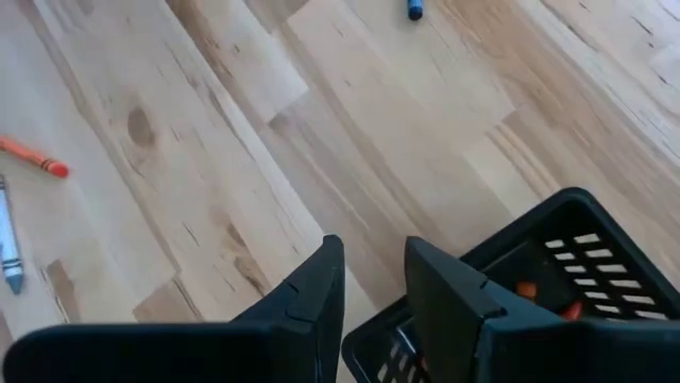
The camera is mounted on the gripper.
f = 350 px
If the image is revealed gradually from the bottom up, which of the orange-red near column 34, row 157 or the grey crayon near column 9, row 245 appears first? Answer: The grey crayon.
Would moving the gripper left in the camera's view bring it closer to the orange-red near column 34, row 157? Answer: Yes.
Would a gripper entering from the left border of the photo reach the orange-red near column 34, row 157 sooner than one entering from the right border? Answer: Yes.
